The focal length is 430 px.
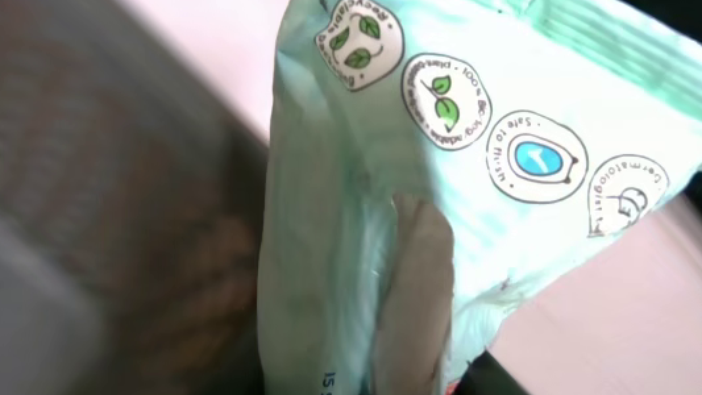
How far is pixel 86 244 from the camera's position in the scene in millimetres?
351

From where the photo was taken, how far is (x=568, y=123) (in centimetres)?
6.8

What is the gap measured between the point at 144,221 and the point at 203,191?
73 millimetres

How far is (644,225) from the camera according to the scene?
51.5cm

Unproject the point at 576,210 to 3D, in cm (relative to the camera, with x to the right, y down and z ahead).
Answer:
(3.7, 0.2, 7.0)

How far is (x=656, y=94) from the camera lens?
72 millimetres

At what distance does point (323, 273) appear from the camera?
0.069m

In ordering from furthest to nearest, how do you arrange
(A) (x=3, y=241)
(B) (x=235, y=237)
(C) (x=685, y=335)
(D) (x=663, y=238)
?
(C) (x=685, y=335), (D) (x=663, y=238), (A) (x=3, y=241), (B) (x=235, y=237)

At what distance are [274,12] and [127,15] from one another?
1.049ft

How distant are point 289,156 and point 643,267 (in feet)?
2.041

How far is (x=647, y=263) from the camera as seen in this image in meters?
0.542

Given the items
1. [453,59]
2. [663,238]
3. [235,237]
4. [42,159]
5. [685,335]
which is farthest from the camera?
[685,335]

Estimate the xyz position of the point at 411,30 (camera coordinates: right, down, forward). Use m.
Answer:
(0.009, -0.025, 0.065)

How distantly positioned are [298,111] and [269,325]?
3.6cm

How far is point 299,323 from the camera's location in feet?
0.226

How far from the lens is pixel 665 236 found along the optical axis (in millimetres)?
515

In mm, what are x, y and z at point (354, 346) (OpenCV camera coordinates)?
(1, 23, 65)

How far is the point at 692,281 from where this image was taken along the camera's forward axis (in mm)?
537

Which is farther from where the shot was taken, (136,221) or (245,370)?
(136,221)

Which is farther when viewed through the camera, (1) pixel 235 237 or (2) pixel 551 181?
(1) pixel 235 237

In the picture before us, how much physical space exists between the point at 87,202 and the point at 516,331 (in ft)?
2.072

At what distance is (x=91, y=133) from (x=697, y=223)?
661 mm

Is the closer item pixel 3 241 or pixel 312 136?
pixel 312 136
